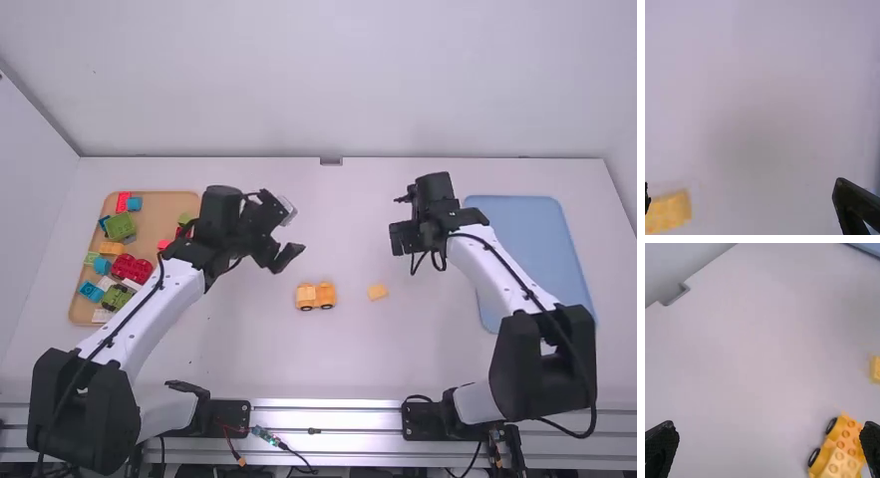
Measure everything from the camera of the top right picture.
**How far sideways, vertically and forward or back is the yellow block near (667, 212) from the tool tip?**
8 centimetres to the left, 12 centimetres down, 8 centimetres forward

